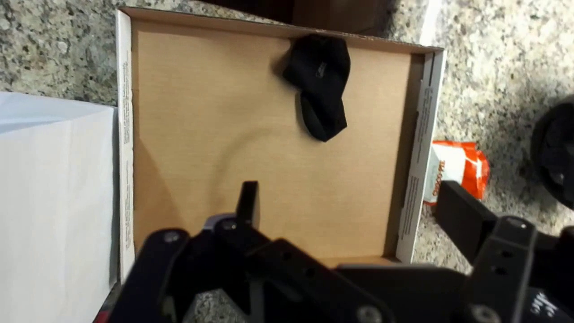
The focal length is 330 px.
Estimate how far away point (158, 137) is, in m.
0.408
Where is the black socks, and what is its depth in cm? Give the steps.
Position in the image: (320, 85)
Edge pixels: (312, 136), (318, 34)
Apparent size = sqrt((318 - 312)^2 + (136 - 34)^2) = 102 px
Actual size ≈ 13.0 cm
Depth = focal length * actual size / apparent size = 330 * 13.0 / 102 = 42.1 cm
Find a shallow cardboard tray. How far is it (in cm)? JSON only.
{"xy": [202, 111], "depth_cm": 41.4}
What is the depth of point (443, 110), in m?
0.506
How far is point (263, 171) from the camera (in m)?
0.449
